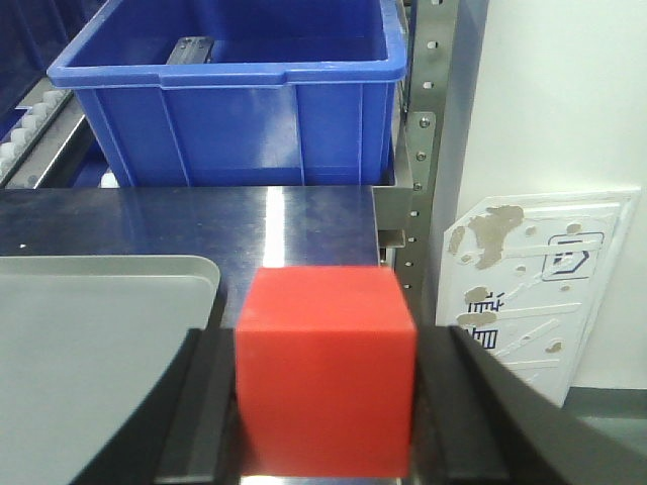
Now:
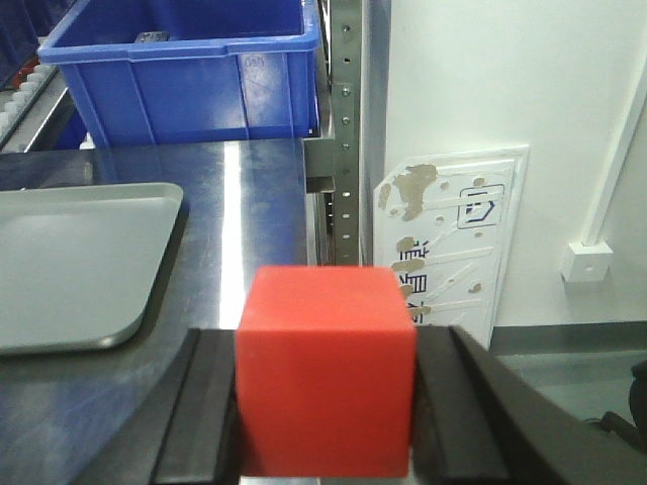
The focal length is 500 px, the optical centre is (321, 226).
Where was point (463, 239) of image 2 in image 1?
[546, 293]
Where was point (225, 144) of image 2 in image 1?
[276, 191]
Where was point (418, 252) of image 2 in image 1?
[490, 304]
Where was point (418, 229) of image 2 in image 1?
[493, 279]
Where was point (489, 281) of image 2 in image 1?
[572, 340]
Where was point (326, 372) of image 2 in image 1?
moved
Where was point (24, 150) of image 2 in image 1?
[34, 184]
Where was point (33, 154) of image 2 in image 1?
[43, 192]
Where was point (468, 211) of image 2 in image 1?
[556, 261]
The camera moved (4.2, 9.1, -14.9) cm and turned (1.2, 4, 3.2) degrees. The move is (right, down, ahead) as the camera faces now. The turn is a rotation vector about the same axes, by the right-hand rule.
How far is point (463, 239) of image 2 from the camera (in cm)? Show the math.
Same point in image 1: (546, 293)
Lens distortion: small
Without the rotation = (546, 293) rotated by (-1.2, -4, -3.2) degrees = (509, 290)
Parallax in y = 290 − 239 = 51 px
Pixels from centre = 290 − 226 = 64 px
Depth = (focal length × move down − pixels from centre × move ahead) ÷ parallax = (500 × 9.1 − 64 × (-14.9)) ÷ 51 = (4550 − (-953.6)) ÷ 51 = 5503.6 ÷ 51 = 107.9 cm
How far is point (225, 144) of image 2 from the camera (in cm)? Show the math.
Same point in image 1: (276, 191)
Lens distortion: small
Without the rotation = (276, 191) rotated by (-1.2, -4, -3.2) degrees = (239, 205)
Parallax in y = 205 − 144 = 61 px
Pixels from centre = 205 − 226 = -21 px
Depth = (focal length × move down − pixels from centre × move ahead) ÷ parallax = (500 × 9.1 − (-21) × (-14.9)) ÷ 61 = (4550 − 312.9) ÷ 61 = 4237.1 ÷ 61 = 69.5 cm
